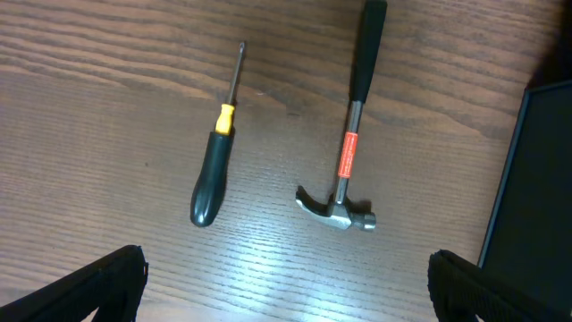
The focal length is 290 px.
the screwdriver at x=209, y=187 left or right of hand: Left.
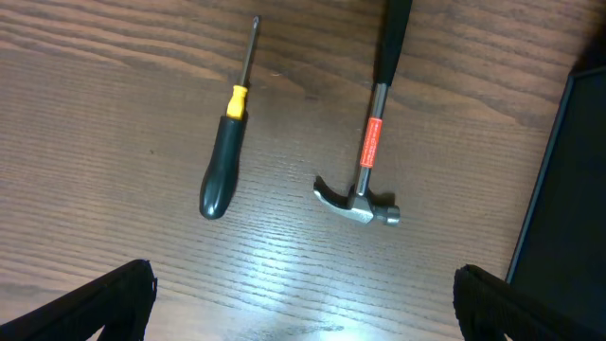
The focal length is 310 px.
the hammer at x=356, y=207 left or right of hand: Right.
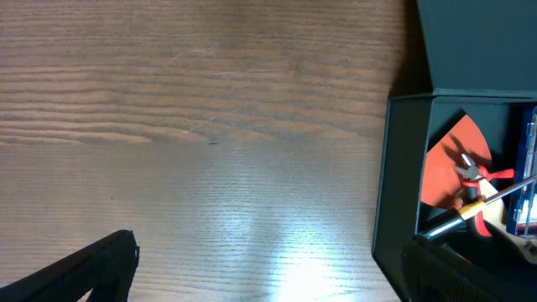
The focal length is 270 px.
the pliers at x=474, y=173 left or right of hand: Right.
